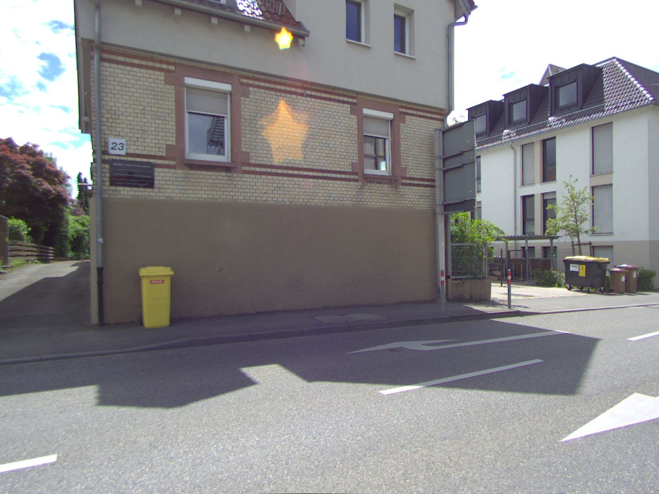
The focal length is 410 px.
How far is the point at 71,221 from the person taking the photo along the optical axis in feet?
124

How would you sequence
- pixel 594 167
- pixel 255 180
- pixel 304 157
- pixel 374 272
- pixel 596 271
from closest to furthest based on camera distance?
pixel 255 180 → pixel 304 157 → pixel 374 272 → pixel 596 271 → pixel 594 167

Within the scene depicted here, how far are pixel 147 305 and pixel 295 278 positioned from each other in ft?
11.0

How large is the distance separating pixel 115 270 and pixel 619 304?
43.0 ft

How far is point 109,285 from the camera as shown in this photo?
7.47 metres

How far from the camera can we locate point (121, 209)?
7570 mm

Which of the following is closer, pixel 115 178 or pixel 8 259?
pixel 115 178

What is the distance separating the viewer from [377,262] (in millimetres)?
10613

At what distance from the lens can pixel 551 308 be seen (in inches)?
437

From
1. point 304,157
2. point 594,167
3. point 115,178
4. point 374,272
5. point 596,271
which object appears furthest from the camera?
point 594,167

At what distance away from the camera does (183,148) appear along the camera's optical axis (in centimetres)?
845

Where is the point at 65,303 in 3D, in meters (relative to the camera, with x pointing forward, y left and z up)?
(8.71, 5.84, -1.19)

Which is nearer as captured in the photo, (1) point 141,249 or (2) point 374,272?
(1) point 141,249

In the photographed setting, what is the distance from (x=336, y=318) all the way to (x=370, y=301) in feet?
8.29

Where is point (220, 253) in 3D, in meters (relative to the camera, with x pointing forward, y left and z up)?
(8.53, 2.33, -0.14)

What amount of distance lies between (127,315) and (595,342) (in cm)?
836

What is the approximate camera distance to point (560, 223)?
18962mm

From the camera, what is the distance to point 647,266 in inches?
724

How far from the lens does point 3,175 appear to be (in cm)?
2334

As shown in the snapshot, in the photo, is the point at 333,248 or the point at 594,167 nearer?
the point at 333,248

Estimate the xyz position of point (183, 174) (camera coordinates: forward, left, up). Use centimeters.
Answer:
(819, 300, 143)

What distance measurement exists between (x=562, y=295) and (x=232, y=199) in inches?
441

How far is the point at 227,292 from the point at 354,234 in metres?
3.47
